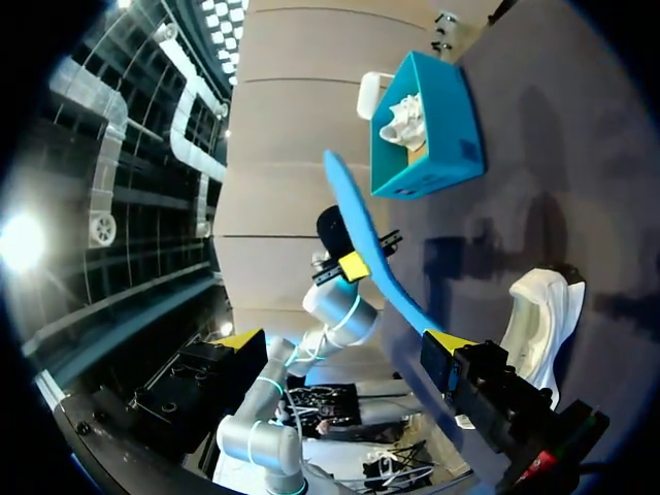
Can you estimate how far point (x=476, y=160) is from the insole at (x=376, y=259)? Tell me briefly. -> Straight-line distance, the insole at (x=376, y=259) to point (x=476, y=160): 0.35 metres.
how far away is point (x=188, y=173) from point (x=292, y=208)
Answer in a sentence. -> The estimated distance from point (x=188, y=173) to point (x=292, y=208) is 5.46 metres.
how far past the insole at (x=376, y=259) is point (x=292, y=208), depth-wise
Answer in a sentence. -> Along the optical axis, point (x=292, y=208) is offset behind the insole at (x=376, y=259) by 1.46 metres.
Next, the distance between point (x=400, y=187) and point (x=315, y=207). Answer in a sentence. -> The straight-line distance between point (x=400, y=187) and point (x=315, y=207) is 1.19 metres.
